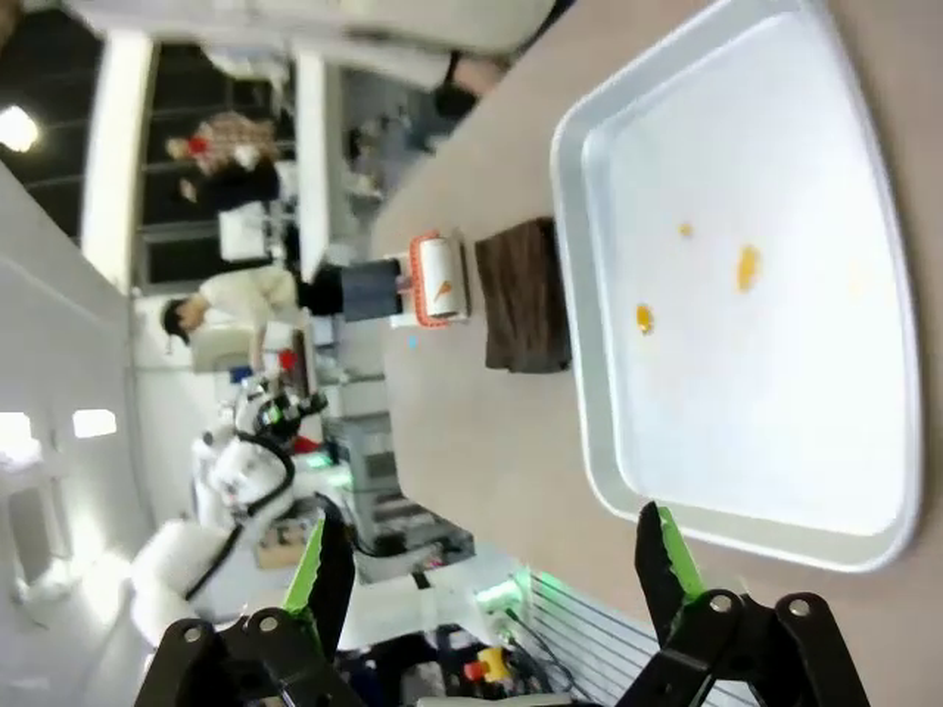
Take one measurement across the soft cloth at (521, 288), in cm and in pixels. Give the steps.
Physical span ≈ 16.2 cm
Endpoints: (515, 225), (530, 372)
Span in pixels = √((530 − 515)² + (372 − 225)²) = 148 px
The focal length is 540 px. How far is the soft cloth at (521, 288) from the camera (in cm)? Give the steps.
Distance = focal length × physical span ÷ span in pixels = 540 × 16.2 ÷ 148 = 59.1 cm
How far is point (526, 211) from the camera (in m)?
0.577
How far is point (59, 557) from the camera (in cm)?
251.2
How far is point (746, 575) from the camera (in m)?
0.341
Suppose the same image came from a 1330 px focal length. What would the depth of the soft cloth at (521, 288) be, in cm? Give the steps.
Distance = focal length × physical span ÷ span in pixels = 1330 × 16.2 ÷ 148 = 145.6 cm
